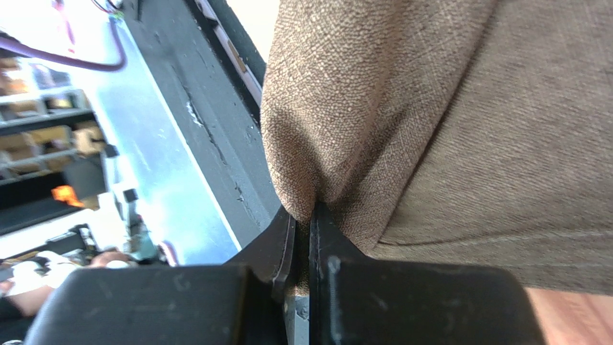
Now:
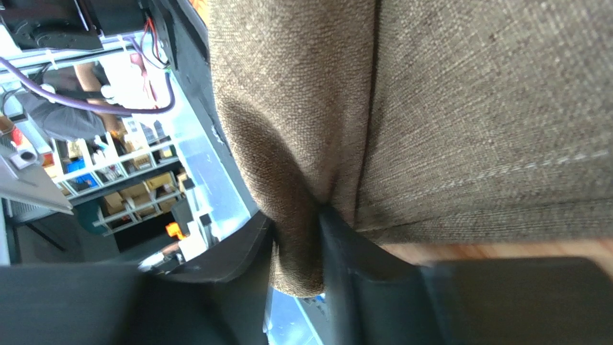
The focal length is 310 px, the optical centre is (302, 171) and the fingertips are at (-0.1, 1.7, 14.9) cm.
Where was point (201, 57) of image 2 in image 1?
[192, 18]
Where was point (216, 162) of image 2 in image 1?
[176, 141]
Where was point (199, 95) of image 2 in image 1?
[172, 60]
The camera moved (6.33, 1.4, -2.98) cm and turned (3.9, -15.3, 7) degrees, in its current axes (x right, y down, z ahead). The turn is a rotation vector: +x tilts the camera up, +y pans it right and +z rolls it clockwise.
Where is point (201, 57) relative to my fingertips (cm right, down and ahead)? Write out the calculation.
Match in image 1: (192, 18)
Lens distortion: small
Corrected for the turn = (192, 18) rotated by (-3.9, 15.3, -7) degrees = (266, 60)
Shift in x = 266 - 201 = 65 px
Pixels from centre = 266 - 302 = -36 px
Depth = (focal length · move right - pixels from centre · move ahead) / shift = (310 · 6.33 - (-36) · (-2.98)) / 65 = (1962.3 - 107.28) / 65 = 1855.02 / 65 = 28.5 cm
Right of the camera = (x - centre x) · depth / focal length = (201 - 302) · 28.5 / 310 = -9.3 cm
Down from the camera = (y - centre y) · depth / focal length = (57 - 171) · 28.5 / 310 = -10.5 cm
Offset = (right, down, depth) - fingertips = (-9.3, -10.5, 28.5) - (-0.1, 1.7, 14.9) = (-9.2, -12.2, 13.6) cm
Would the fingertips close on that exact spot? no
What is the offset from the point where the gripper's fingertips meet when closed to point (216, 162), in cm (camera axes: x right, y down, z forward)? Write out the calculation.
Match in image 1: (176, 141)
Lens distortion: small
Corrected for the turn = (176, 141) rotated by (-3.9, 15.3, -7) degrees = (264, 173)
Shift in x = 264 - 216 = 48 px
Pixels from centre = 264 - 302 = -38 px
Depth = (focal length · move right - pixels from centre · move ahead) / shift = (310 · 6.33 - (-38) · (-2.98)) / 48 = (1962.3 - 113.24) / 48 = 1849.06 / 48 = 38.5 cm
Right of the camera = (x - centre x) · depth / focal length = (216 - 302) · 38.5 / 310 = -10.7 cm
Down from the camera = (y - centre y) · depth / focal length = (162 - 171) · 38.5 / 310 = -1.1 cm
Offset = (right, down, depth) - fingertips = (-10.7, -1.1, 38.5) - (-0.1, 1.7, 14.9) = (-10.6, -2.8, 23.6) cm
Would the fingertips close on that exact spot? no
